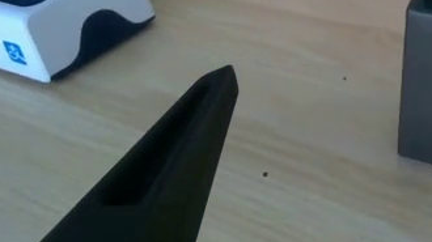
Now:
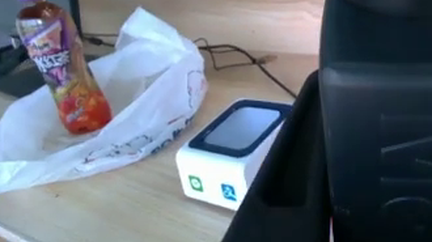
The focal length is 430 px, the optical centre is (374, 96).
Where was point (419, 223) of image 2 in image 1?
moved
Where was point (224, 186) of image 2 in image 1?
[8, 44]
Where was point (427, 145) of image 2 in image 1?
moved
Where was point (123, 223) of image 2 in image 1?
out of view
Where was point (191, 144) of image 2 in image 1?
out of view
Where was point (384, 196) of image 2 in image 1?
moved
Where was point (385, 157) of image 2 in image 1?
moved
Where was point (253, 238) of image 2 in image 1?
on the gripper
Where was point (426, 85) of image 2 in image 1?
moved
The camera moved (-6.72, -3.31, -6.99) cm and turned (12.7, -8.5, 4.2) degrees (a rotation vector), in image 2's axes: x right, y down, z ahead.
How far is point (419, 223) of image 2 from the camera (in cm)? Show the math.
Same point in image 1: it moved, so can't triangulate
Estimated depth ≈ 8.4 cm
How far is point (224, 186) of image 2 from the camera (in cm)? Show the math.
Same point in image 1: (8, 44)
Lens distortion: too large to triangulate
Estimated depth ≈ 39.8 cm
